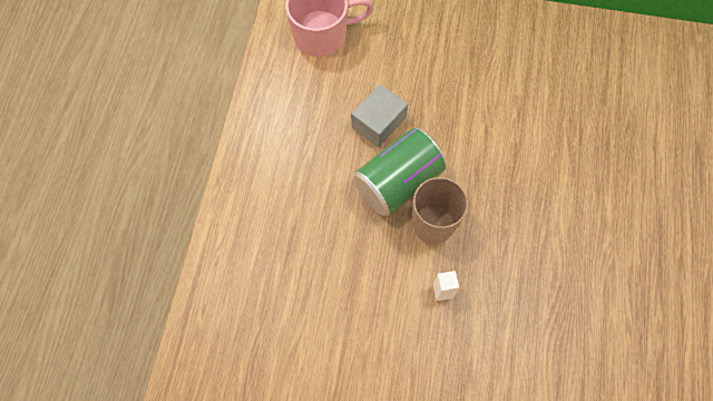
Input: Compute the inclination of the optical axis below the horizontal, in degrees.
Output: 69°
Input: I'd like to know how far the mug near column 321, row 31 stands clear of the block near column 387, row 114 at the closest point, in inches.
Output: 4 in
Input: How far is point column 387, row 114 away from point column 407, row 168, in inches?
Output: 4 in
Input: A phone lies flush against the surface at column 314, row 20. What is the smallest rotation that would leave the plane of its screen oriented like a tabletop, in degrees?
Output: 0°
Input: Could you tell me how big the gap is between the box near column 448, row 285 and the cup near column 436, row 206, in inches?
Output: 2 in
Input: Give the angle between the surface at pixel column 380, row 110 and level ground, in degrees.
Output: 0°
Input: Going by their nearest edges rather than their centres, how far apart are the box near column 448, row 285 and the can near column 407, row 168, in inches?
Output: 4 in
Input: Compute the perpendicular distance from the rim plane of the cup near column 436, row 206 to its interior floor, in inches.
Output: 3 in
